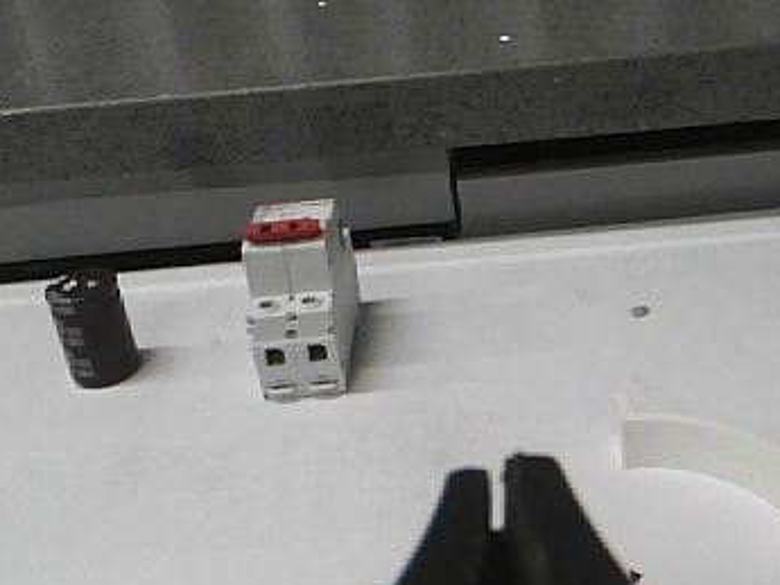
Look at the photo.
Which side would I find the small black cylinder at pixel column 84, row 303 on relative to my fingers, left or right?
Left.

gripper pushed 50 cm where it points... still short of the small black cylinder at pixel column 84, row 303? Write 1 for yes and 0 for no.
0

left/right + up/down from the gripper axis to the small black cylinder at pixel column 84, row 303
17.9 cm left, 11.9 cm down.

